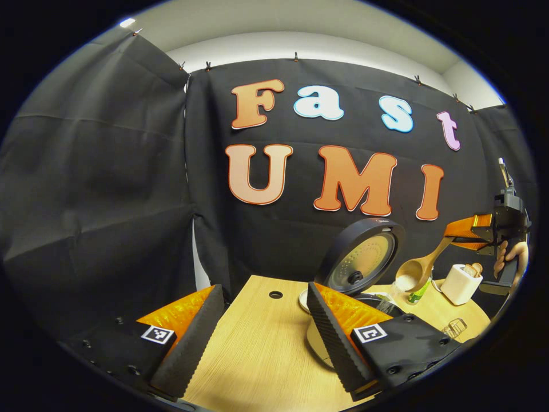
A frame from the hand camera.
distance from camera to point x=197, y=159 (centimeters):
89.4
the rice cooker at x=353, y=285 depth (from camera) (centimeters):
41.5
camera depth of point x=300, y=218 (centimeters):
82.8
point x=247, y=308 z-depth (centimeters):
57.5
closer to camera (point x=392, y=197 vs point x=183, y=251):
point x=392, y=197
